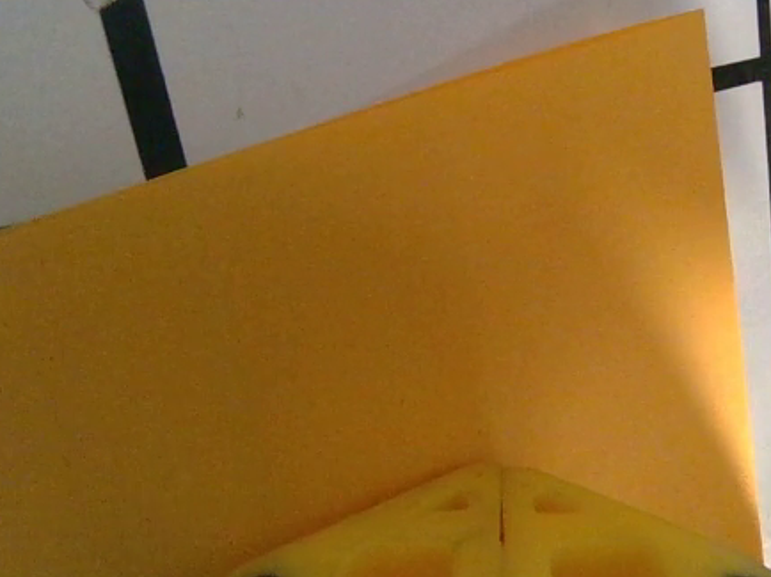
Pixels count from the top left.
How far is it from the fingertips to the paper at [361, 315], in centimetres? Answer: ~3.3 centimetres.
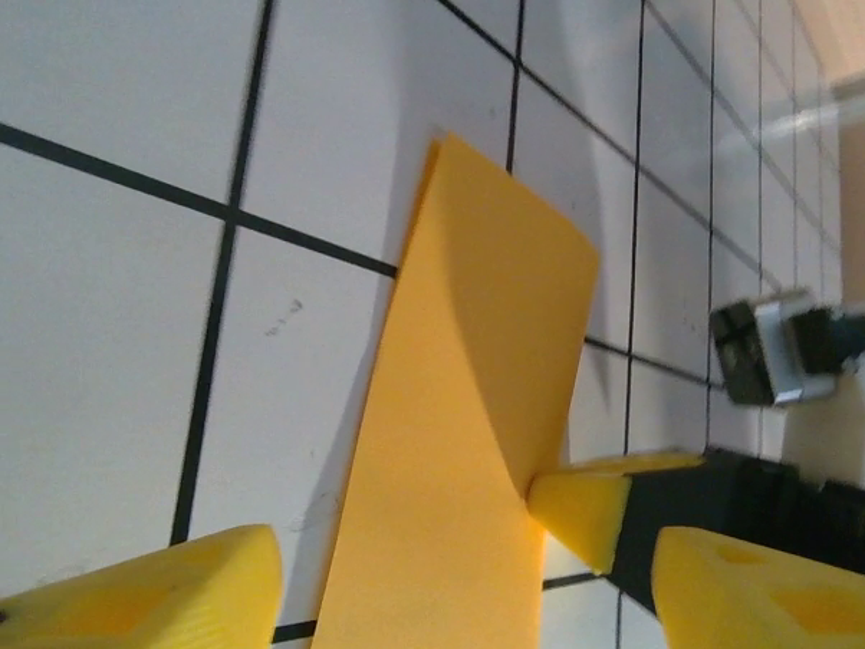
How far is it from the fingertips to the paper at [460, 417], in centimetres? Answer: ~9.6 centimetres.
